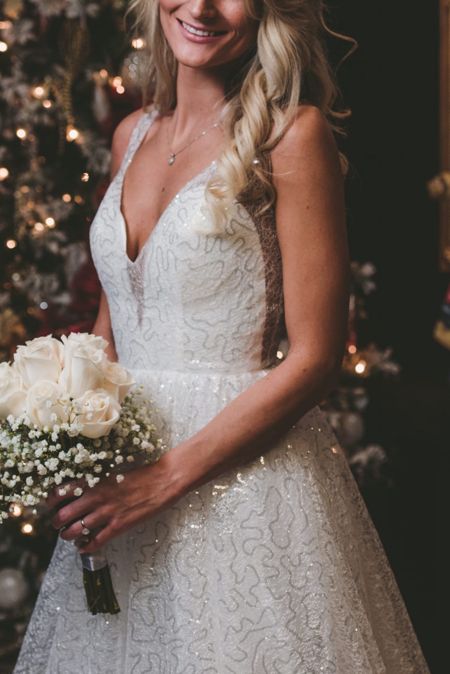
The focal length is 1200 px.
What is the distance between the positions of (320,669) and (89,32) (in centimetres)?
196

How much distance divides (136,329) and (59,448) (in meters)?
0.41

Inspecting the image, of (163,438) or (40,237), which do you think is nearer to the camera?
(163,438)

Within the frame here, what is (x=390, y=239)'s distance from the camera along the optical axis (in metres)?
3.65

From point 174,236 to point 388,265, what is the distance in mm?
1723

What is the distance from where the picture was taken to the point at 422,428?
341 cm

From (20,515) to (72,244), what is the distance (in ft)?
2.43

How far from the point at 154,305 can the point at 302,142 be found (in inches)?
15.5

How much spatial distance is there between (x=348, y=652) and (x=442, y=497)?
5.75ft

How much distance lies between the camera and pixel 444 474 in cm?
367

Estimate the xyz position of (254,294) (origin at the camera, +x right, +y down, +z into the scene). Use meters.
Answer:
(0.05, -0.07, 2.09)

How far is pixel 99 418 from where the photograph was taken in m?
1.82

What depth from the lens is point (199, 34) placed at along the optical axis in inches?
80.9

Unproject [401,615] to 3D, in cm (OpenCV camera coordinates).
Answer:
(32, 51, 222)

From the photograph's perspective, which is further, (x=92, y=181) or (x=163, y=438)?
(x=92, y=181)

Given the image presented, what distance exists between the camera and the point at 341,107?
3.05 m

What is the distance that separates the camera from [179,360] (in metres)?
2.12

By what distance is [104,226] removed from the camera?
2.21 metres

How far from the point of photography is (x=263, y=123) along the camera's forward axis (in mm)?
2012

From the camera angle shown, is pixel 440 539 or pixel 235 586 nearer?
pixel 235 586

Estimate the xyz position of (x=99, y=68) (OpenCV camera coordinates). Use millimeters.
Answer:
(-342, -733, 3244)
